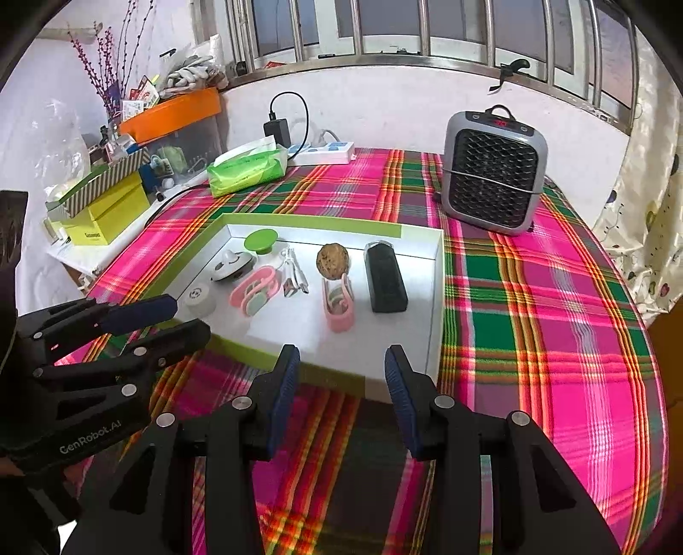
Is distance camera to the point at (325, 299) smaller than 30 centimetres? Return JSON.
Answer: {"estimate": true}
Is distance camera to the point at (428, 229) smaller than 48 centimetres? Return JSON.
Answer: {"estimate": true}
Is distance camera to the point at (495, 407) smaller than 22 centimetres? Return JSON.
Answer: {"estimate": true}
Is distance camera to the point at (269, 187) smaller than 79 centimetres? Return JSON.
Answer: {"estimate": true}
